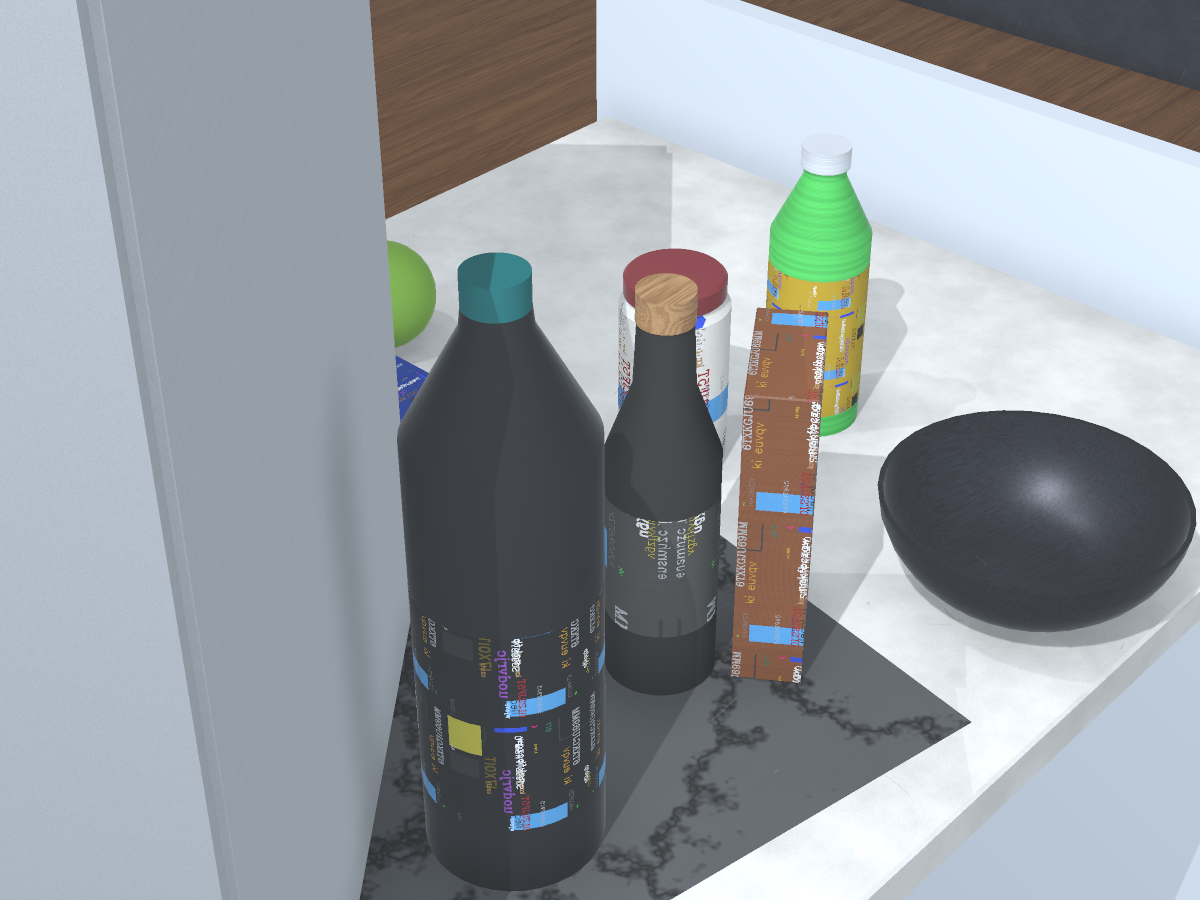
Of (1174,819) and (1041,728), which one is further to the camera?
(1174,819)

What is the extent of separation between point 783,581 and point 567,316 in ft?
1.333

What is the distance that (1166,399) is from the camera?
1.278 m

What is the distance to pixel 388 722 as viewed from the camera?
1013mm

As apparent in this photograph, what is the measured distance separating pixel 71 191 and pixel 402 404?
0.709 meters

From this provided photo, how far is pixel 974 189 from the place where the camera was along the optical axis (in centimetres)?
140.2

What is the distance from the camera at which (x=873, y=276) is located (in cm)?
141.2

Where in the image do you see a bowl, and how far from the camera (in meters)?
(1034, 518), 1.157 meters

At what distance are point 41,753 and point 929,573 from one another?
1.840 feet

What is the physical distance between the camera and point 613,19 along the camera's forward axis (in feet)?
5.186

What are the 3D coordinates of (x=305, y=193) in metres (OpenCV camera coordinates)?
(-0.113, -0.098, 0.754)

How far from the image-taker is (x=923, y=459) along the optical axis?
1147mm

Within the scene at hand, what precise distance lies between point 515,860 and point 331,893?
10.5 cm

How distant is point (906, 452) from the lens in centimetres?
113.4

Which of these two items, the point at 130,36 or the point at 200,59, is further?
the point at 200,59

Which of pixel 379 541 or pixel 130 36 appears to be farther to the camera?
pixel 379 541

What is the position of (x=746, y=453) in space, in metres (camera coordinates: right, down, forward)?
(0.072, 0.002, 0.971)

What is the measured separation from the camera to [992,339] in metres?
1.340
